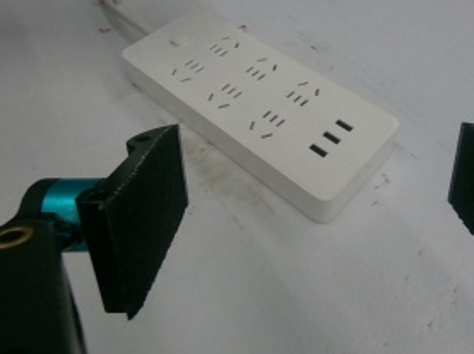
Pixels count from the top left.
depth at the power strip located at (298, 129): 251 mm
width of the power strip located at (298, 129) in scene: 91 mm
